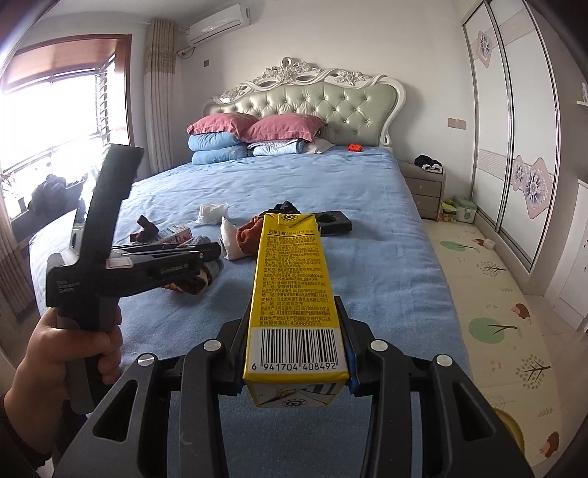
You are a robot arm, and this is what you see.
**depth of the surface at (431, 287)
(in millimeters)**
About 230 mm.

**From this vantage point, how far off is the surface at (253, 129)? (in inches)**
About 65.4 in.

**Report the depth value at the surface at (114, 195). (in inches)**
About 4.3 in.

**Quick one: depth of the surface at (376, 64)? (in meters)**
About 1.451 m.

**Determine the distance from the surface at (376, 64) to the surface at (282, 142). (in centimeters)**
About 121.6 cm.

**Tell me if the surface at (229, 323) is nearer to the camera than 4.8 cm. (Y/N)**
N.

